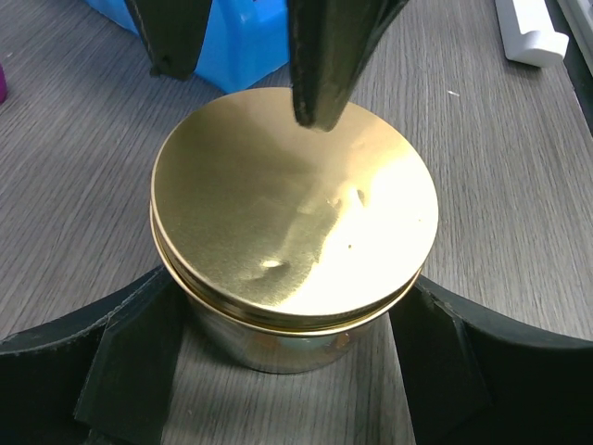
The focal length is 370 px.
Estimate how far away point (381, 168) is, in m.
0.108
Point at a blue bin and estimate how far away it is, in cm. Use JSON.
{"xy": [246, 41], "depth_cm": 16.7}
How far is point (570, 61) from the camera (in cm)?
31.3
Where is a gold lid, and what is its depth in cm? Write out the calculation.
Pixel: (295, 224)
Endpoints: (151, 198), (437, 217)
Apparent size = sqrt((437 - 151)^2 + (217 - 198)^2) = 287 px
Physical size ≈ 7.7 cm
Depth = focal length * physical size / apparent size = 370 * 7.7 / 287 = 9.9 cm
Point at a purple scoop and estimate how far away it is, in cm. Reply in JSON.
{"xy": [5, 90], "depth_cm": 19.3}
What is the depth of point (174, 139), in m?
0.106
